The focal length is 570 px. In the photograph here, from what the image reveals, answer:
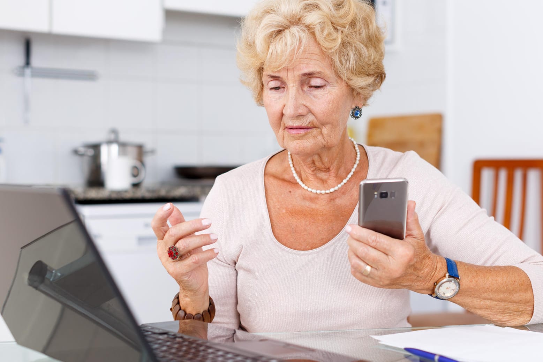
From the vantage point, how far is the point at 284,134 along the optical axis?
119 cm

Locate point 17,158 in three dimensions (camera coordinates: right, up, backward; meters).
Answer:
(-1.22, 0.11, -2.71)

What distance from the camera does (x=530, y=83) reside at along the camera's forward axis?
2.35 meters

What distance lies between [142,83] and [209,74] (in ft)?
1.25

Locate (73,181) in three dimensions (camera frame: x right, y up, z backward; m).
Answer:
(-0.99, 0.00, -2.83)

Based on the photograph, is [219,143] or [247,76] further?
[219,143]

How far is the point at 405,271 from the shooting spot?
0.87 meters

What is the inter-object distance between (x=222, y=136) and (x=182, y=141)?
9.2 inches

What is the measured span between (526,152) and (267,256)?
1626 mm

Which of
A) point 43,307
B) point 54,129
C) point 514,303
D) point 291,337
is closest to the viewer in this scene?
point 43,307

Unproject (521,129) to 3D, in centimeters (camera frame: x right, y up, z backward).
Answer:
(106, 22, -239)

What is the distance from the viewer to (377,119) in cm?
306

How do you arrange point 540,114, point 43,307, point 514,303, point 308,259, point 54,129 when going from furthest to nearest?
point 54,129, point 540,114, point 308,259, point 514,303, point 43,307

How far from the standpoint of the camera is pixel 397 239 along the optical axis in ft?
2.81

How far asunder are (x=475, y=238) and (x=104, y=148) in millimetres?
1930

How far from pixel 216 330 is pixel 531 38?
207 cm

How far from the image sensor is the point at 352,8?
1.17 m

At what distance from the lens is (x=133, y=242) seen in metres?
2.39

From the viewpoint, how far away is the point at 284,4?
46.3 inches

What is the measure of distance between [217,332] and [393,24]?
2614 millimetres

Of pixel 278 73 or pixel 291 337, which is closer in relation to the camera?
pixel 291 337

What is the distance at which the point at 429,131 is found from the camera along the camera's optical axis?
9.21 ft

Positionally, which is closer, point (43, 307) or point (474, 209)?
point (43, 307)
